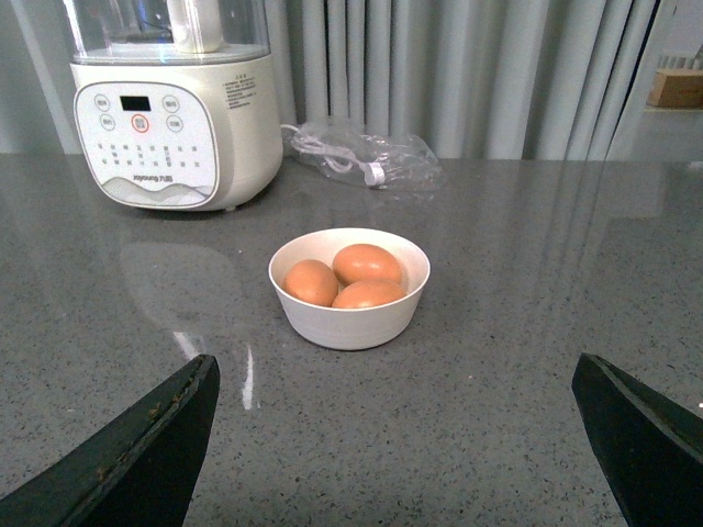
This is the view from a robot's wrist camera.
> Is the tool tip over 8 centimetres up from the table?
Yep
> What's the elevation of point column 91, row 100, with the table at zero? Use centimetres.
Its height is 13.4 centimetres.
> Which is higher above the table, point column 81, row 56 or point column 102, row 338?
It's point column 81, row 56.
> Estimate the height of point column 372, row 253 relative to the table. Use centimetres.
Its height is 4.2 centimetres.
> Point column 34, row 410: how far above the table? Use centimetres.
Its height is 0.0 centimetres.
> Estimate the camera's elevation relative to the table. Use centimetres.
The camera is at 20.8 centimetres.
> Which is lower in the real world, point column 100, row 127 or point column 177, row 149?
Point column 177, row 149 is lower.
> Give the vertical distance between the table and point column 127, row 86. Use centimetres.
It's 14.8 centimetres up.
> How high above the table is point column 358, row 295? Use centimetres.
It's 4.2 centimetres up.
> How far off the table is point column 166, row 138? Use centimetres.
Its height is 9.8 centimetres.
